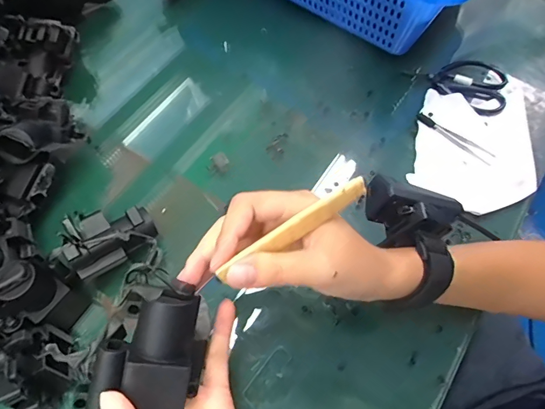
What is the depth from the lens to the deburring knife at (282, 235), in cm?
22.8
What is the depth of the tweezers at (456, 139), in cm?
43.9
